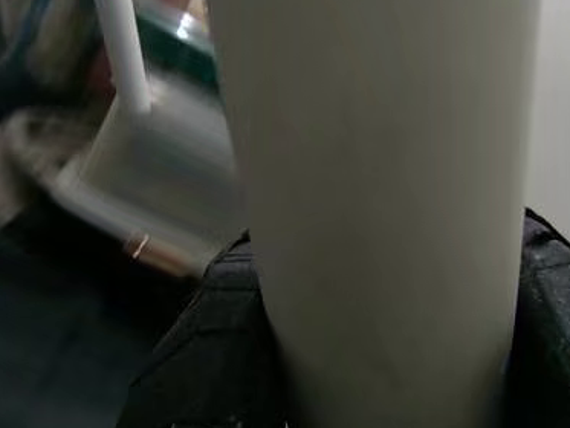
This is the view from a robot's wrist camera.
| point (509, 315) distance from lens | 68 millimeters. |
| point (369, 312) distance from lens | 62 millimeters. |
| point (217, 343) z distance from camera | 71 millimeters. |
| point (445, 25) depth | 52 millimeters. |
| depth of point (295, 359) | 72 millimeters. |
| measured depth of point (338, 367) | 68 millimeters. |
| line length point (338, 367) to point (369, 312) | 9 millimeters. |
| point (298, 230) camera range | 61 millimeters. |
